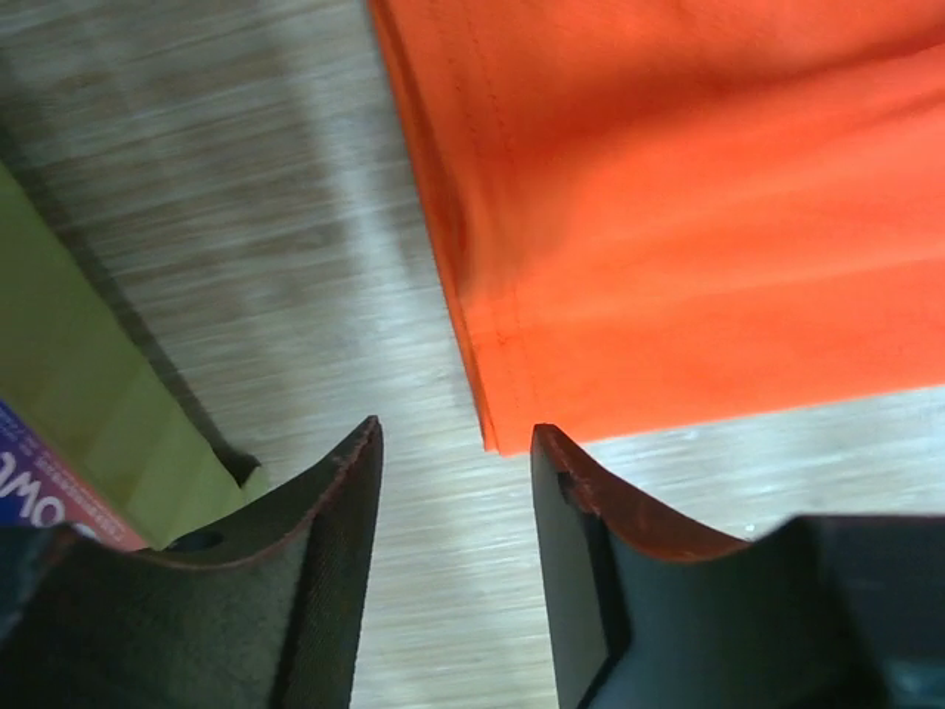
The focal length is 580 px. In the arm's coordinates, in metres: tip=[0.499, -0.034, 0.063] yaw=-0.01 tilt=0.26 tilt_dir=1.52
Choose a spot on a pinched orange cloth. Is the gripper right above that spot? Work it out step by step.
Pinched orange cloth: at (684, 195)
Where the gripper would land: (460, 334)
Offset right in the picture ≈ 0.062 m
Offset up in the picture ≈ 0.047 m
Picture right, in the arm's axes = (cos(yaw), sin(yaw)) = (cos(-0.01), sin(-0.01)) = (1.000, -0.010)
Picture up, in the arm's axes = (-sin(yaw), cos(yaw)) = (0.010, 1.000)
Move = offset right × picture right + offset up × picture up = 0.062 × (1.000, -0.010) + 0.047 × (0.010, 1.000) = (0.062, 0.046) m
Target = tip + move = (0.499, -0.034) + (0.062, 0.046) = (0.561, 0.012) m
Length of the move = √(0.062² + 0.046²) = 0.077 m
Lined up (within 0.02 m)? 0.077 ≥ 0.02, so no
